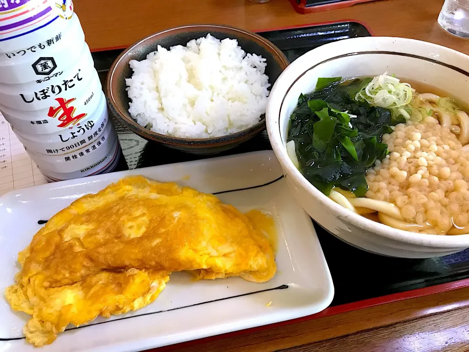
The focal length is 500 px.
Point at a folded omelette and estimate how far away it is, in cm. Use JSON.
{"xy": [132, 252], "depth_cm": 30.1}
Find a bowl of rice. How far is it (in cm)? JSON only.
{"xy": [195, 86], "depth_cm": 37.9}
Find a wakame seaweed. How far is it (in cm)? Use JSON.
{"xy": [338, 136], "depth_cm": 30.4}
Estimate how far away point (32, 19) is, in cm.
26.0
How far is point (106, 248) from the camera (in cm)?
30.3
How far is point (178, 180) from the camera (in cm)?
34.7
